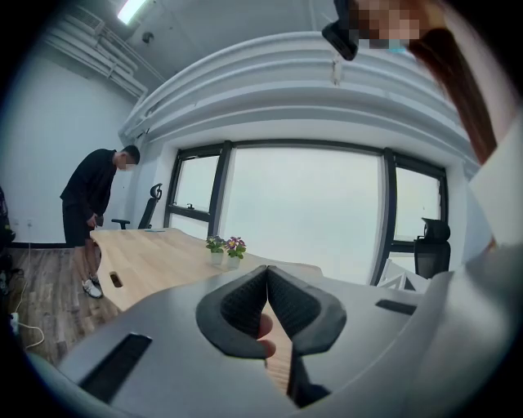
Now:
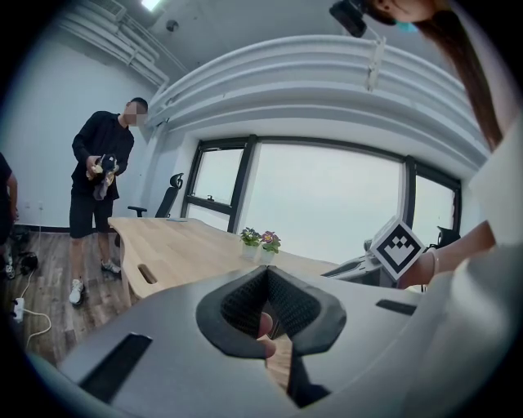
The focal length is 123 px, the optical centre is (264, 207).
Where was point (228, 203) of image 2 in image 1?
[206, 211]
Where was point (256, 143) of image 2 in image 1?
[231, 148]
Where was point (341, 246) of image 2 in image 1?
[321, 246]
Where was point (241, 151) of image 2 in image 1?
[217, 158]
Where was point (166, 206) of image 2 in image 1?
[146, 217]
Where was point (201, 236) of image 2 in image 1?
[174, 245]
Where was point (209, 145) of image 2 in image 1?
[187, 154]
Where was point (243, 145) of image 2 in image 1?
[219, 152]
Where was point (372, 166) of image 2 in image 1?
[347, 162]
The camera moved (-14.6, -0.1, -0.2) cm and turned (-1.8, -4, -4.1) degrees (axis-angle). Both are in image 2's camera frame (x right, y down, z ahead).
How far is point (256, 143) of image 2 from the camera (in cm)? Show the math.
In image 1: (231, 148)
Lens distortion: too large to triangulate
Estimated depth ≈ 130.9 cm
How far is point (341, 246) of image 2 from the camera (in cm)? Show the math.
In image 1: (321, 246)
Lens distortion: too large to triangulate
Estimated depth ≈ 98.5 cm
